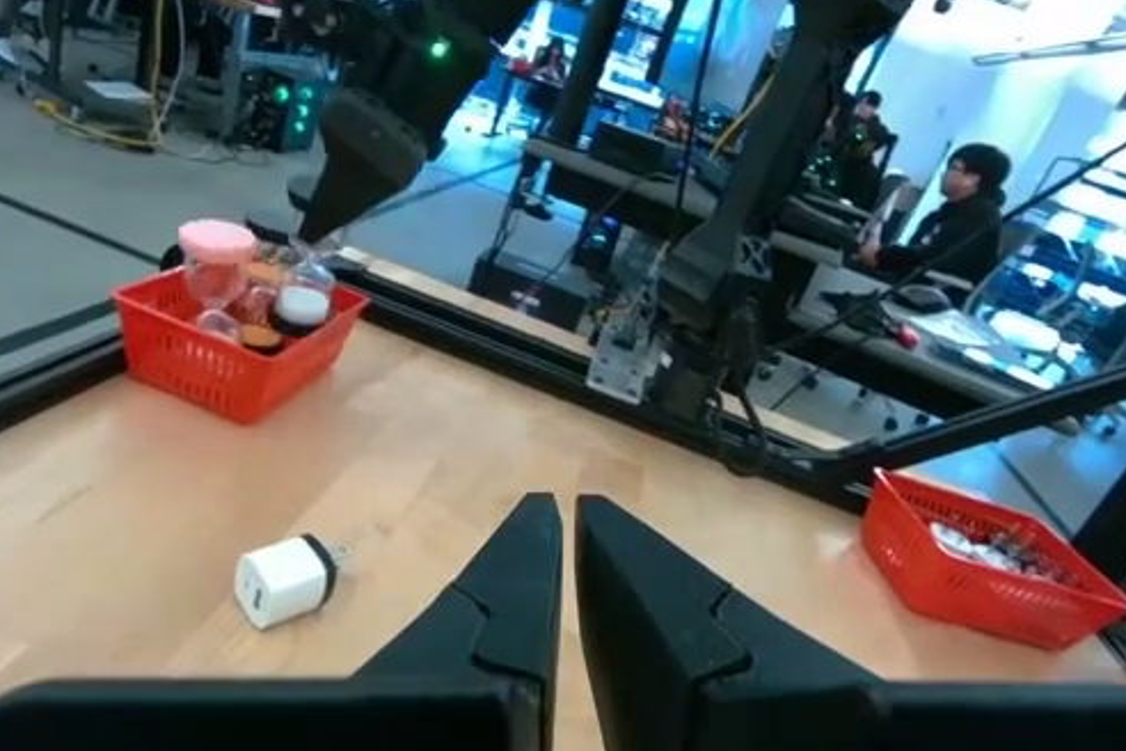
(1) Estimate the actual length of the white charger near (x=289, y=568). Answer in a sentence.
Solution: The true length of the white charger near (x=289, y=568), not its pixel size, is 4.8 cm.
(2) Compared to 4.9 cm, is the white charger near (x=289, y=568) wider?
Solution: No
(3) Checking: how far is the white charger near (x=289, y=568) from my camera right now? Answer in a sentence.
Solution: Relative to the camera, the white charger near (x=289, y=568) sits at a depth of 32.4 cm.
